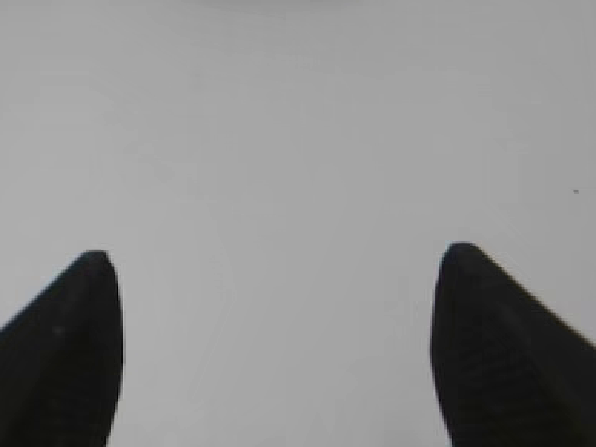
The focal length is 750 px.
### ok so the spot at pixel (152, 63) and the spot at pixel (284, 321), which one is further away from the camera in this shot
The spot at pixel (152, 63).

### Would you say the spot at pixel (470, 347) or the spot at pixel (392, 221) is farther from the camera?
The spot at pixel (392, 221).

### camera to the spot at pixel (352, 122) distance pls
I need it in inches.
16.7 in.

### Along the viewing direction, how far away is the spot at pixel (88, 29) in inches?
18.2 in.

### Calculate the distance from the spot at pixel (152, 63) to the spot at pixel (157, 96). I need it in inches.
1.1 in.

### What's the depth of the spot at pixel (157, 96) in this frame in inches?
17.0 in.

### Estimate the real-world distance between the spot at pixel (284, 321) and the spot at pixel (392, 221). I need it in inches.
3.0 in.

